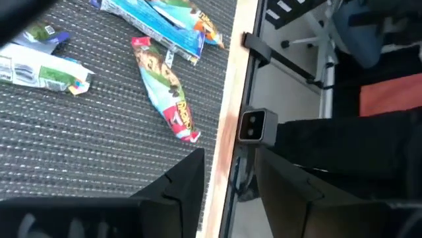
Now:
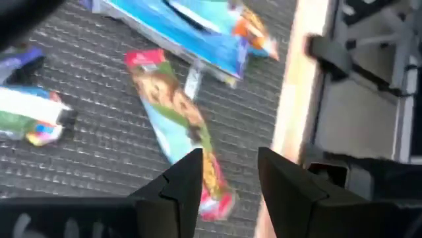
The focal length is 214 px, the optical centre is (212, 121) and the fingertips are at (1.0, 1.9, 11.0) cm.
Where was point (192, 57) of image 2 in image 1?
[169, 43]
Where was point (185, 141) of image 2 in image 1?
[168, 95]
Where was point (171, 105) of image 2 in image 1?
[159, 72]
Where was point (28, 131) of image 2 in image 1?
[71, 84]
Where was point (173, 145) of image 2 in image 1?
[160, 99]
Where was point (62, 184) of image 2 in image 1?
[87, 123]
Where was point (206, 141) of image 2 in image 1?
[182, 95]
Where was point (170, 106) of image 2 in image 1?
[159, 72]
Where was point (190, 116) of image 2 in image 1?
[172, 79]
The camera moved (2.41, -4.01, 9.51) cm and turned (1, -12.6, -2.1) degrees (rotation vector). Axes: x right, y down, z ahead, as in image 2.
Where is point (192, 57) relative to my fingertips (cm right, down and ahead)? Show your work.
Same point in image 1: (169, 43)
Lens distortion: small
Corrected for the turn = (169, 43) rotated by (-1, 12.6, 2.1) degrees = (219, 48)
Shift in x = 219 - 192 = 27 px
Pixels from centre = 219 - 212 = 7 px
Depth = (focal length * move right - pixels from centre * move ahead) / shift = (214 * 2.41 - 7 * 9.51) / 27 = (515.74 - 66.57) / 27 = 449.17 / 27 = 16.6 cm
Right of the camera = (x - centre x) * depth / focal length = (192 - 212) * 16.6 / 214 = -1.6 cm
Down from the camera = (y - centre y) * depth / focal length = (57 - 121) * 16.6 / 214 = -5.0 cm
From the fingertips = (right, down, depth) - fingertips = (-1.6, -5.0, 16.6) - (1.0, 1.9, 11.0) = (-2.6, -6.9, 5.6) cm
Between the fingers? no
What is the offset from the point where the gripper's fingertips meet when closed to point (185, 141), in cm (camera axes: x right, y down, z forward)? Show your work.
Same point in image 1: (168, 95)
Lens distortion: small
Corrected for the turn = (168, 95) rotated by (-1, 12.6, 2.1) degrees = (217, 99)
Shift in y = 99 - 141 = -42 px
Pixels from centre = 99 - 121 = -22 px
Depth = (focal length * move down - pixels from centre * move ahead) / shift = (214 * (-4.01) - (-22) * 9.51) / (-42) = (-858.14 - (-209.22)) / (-42) = -648.92 / (-42) = 15.5 cm
Right of the camera = (x - centre x) * depth / focal length = (185 - 212) * 15.5 / 214 = -2.0 cm
Down from the camera = (y - centre y) * depth / focal length = (141 - 121) * 15.5 / 214 = 1.4 cm
From the fingertips = (right, down, depth) - fingertips = (-2.0, 1.4, 15.5) - (1.0, 1.9, 11.0) = (-3.0, -0.5, 4.5) cm
Between the fingers? no
